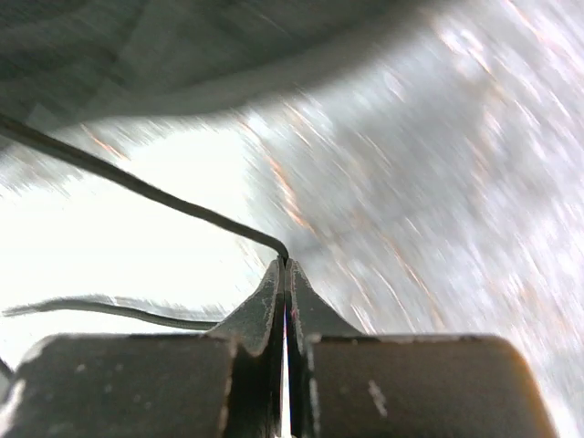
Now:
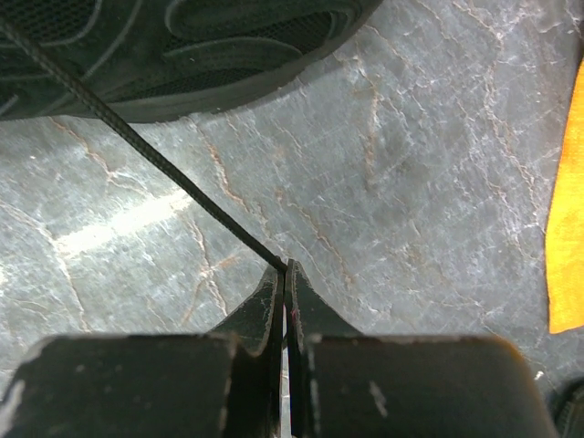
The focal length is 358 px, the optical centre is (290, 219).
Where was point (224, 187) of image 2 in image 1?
[291, 211]
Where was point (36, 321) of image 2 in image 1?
hidden
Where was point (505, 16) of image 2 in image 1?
out of view
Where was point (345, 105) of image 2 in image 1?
[451, 105]
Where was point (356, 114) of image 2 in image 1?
[465, 117]
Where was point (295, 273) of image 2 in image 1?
on the gripper
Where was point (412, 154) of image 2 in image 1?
[538, 168]
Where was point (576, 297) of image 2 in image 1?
out of view
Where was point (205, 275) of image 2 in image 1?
hidden
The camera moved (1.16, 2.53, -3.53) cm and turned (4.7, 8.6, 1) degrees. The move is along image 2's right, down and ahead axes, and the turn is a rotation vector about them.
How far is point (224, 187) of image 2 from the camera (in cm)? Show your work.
Match in image 1: (291, 211)
Lens distortion: small
With the camera's turn undone = (291, 211) rotated by (-4.7, -8.6, -1) degrees = (237, 241)
Shift in y = 241 − 187 = 54 px
Pixels from centre = 241 − 219 = 22 px
Depth = (focal length × move down − pixels from centre × move ahead) / shift = (358 × 2.53 − 22 × (-3.53)) / 54 = (905.74 − (-77.66)) / 54 = 983.4 / 54 = 18.2 cm
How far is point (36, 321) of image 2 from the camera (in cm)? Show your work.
Match in image 1: hidden, so can't triangulate
Depth ≈ 18.9 cm
